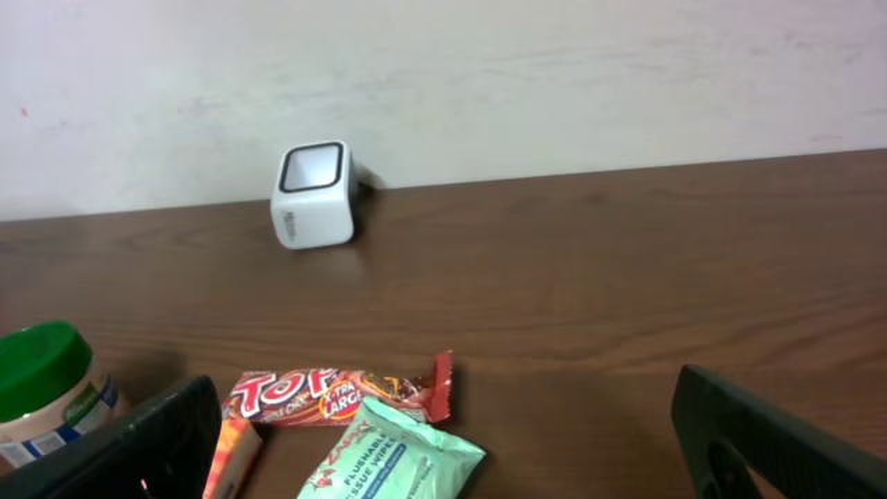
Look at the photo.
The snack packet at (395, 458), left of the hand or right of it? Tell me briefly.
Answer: To center on the snack packet at (395, 458), the arm must translate left.
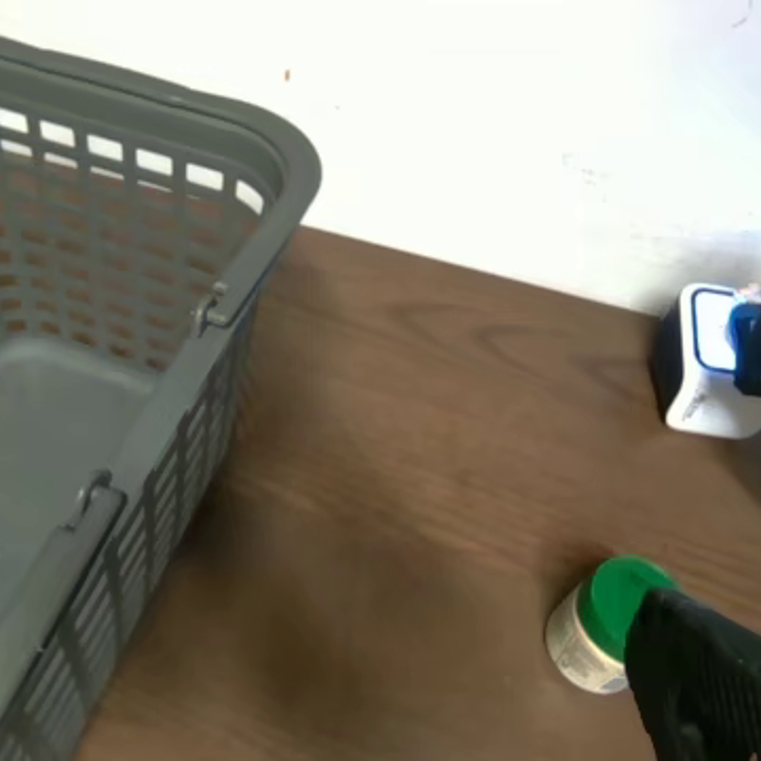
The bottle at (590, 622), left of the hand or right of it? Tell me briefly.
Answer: To center on the bottle at (590, 622), the arm must translate right.
